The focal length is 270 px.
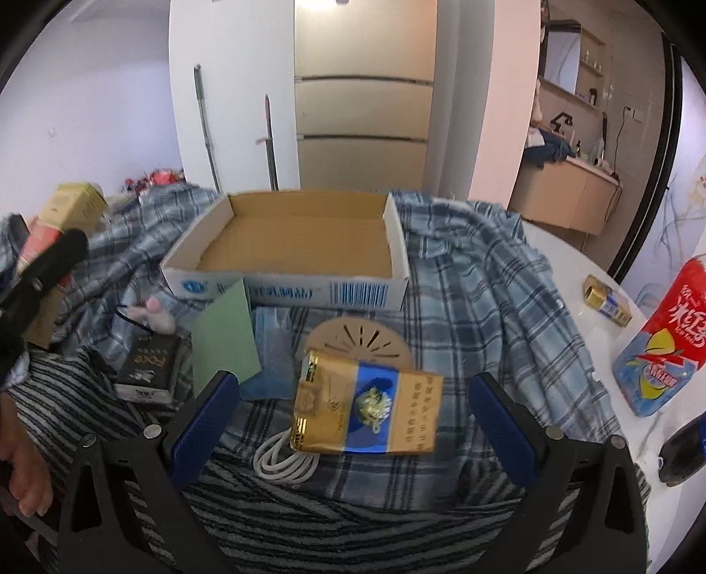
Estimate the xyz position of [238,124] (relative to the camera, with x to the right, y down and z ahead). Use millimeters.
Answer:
(-678, -1015, 1285)

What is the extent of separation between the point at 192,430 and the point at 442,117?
5.567 feet

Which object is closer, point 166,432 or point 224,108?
point 166,432

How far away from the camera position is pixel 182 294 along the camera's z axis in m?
0.243

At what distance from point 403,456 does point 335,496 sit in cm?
5.3

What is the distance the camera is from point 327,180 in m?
1.062

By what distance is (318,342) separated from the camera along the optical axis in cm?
19.0

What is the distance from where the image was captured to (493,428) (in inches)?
3.13

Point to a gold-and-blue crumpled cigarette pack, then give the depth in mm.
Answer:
(366, 409), 139 mm

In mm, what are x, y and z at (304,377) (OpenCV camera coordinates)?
(-25, 44, 139)

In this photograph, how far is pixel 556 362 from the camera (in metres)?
0.181

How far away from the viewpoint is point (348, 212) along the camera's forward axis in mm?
370

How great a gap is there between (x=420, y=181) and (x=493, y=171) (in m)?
0.385

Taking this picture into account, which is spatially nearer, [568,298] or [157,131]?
[568,298]

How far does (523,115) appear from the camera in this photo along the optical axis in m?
0.831

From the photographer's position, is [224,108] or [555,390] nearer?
[555,390]

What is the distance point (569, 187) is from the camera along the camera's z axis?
1.007 m

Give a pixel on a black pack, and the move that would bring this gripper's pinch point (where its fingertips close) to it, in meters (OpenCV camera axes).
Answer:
[148,369], offset (-0.153, 0.019, 0.025)

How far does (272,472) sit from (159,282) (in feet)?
0.849
